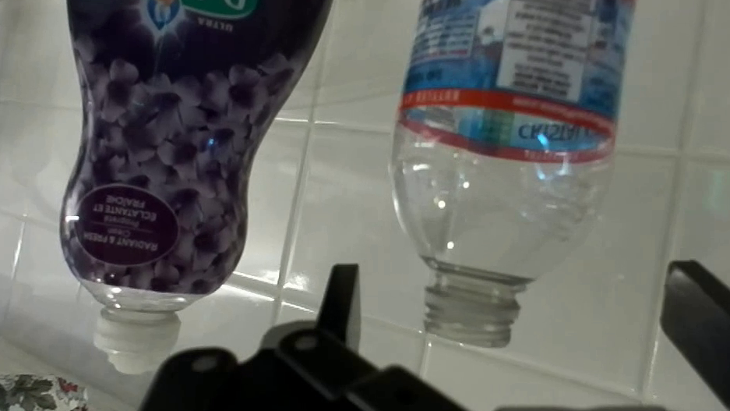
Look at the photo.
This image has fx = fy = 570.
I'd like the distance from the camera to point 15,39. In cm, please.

63.0

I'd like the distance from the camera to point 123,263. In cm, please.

20.8

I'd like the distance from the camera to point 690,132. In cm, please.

24.4

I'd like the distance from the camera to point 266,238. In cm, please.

38.8

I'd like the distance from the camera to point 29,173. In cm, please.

57.8

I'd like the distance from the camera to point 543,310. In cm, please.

27.4

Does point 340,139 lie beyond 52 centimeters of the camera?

No

